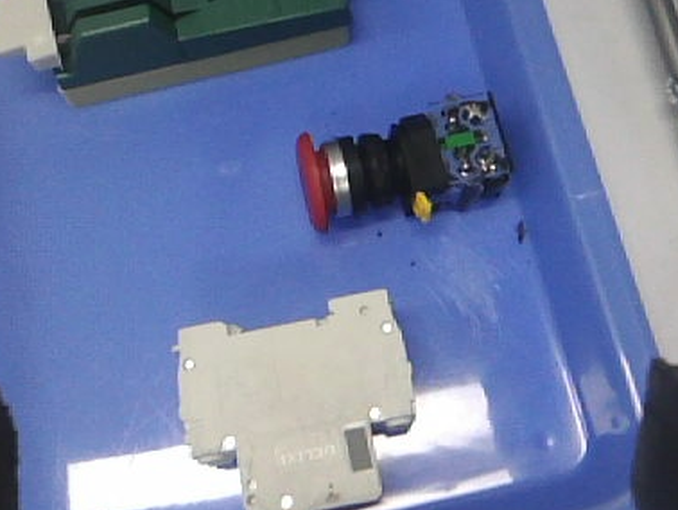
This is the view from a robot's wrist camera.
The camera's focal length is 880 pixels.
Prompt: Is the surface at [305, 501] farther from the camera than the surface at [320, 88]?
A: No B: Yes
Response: A

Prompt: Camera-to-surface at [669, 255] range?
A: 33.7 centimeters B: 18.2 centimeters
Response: A

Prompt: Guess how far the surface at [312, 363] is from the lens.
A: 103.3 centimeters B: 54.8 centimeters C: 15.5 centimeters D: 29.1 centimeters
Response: D

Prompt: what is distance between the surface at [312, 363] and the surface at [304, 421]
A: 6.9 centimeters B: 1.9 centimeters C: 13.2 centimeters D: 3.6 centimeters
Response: B

